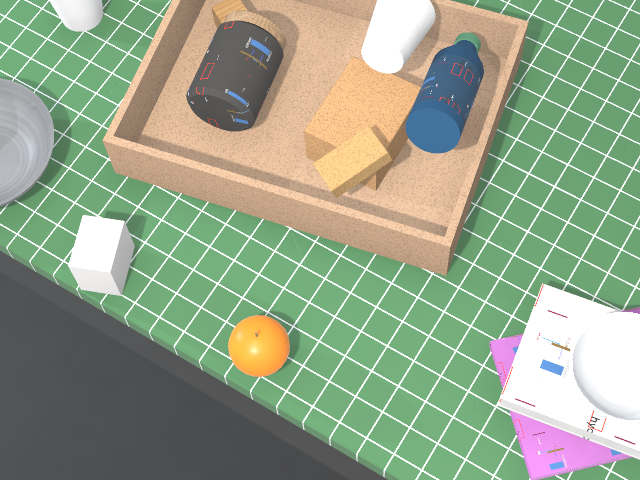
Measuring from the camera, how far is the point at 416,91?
1.375 meters

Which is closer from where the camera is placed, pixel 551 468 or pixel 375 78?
pixel 551 468

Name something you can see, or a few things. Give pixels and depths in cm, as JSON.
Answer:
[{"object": "cup", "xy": [396, 32], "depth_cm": 135.4}, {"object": "bottle", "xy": [446, 96], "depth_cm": 129.8}]

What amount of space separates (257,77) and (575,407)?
0.503 metres

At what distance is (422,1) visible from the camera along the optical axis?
138.1 cm

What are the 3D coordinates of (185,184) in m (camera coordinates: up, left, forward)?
(0.062, 0.151, 1.378)

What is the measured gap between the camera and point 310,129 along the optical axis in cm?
135.9

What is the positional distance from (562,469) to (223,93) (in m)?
0.543

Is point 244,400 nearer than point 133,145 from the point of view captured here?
No

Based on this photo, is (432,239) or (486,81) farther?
(486,81)

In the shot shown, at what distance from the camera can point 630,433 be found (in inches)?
48.34

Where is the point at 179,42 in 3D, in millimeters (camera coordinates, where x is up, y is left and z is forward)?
(237, 168, 1469)

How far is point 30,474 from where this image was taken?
2132 millimetres

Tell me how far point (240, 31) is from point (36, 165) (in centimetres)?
28.1

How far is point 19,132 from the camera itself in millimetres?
1439

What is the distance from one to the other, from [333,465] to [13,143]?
3.054ft

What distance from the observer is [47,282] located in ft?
7.506

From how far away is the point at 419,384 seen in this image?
4.252 feet
